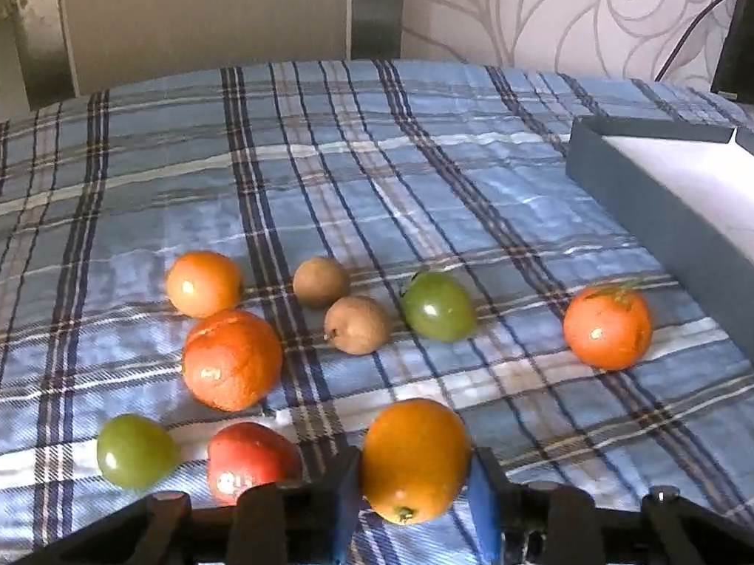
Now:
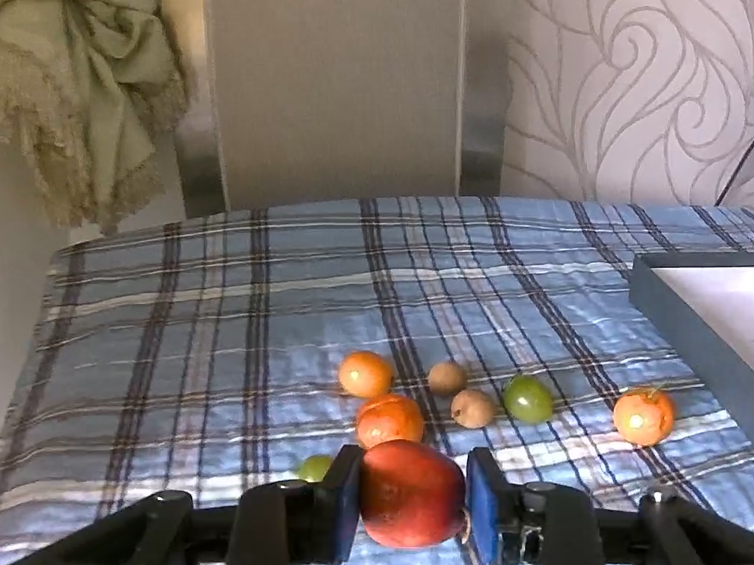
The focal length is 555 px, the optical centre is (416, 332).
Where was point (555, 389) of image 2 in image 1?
[477, 291]
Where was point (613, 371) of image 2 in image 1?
[556, 264]
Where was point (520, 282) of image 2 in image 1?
[424, 155]
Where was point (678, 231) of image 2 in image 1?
[618, 104]
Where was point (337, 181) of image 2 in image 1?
[204, 57]
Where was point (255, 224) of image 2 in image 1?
[93, 109]
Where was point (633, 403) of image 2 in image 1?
[594, 309]
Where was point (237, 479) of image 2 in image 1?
[32, 456]
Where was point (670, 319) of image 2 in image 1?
[627, 197]
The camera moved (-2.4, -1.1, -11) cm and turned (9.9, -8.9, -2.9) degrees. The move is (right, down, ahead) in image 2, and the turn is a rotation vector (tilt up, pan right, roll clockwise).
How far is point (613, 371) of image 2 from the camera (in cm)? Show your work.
Match in image 1: (556, 264)
Lens distortion: too large to triangulate
Estimated depth ≈ 38.2 cm
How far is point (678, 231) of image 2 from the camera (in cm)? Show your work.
Match in image 1: (618, 104)
Lens distortion: too large to triangulate
Estimated depth ≈ 59.8 cm
